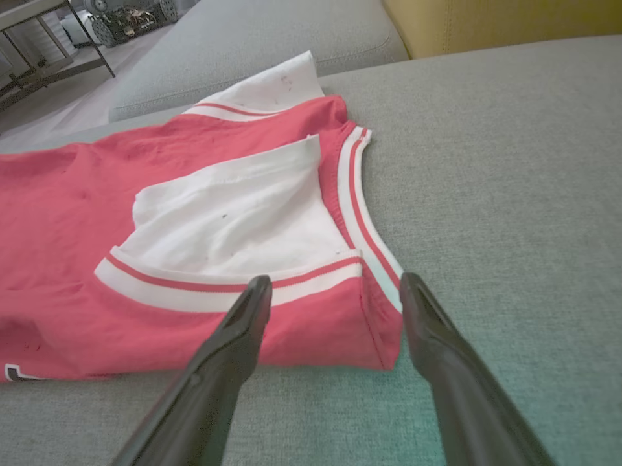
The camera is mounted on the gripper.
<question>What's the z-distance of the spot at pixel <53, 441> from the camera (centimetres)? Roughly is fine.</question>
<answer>15 cm</answer>
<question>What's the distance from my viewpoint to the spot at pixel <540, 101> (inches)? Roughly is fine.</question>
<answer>9 in</answer>
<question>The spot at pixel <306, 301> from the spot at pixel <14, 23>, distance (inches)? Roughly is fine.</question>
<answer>93 in</answer>
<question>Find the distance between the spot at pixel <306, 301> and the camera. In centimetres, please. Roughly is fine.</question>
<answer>13 cm</answer>
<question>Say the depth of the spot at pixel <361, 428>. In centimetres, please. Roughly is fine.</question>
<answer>12 cm</answer>
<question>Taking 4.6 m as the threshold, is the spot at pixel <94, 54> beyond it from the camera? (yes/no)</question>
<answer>no</answer>
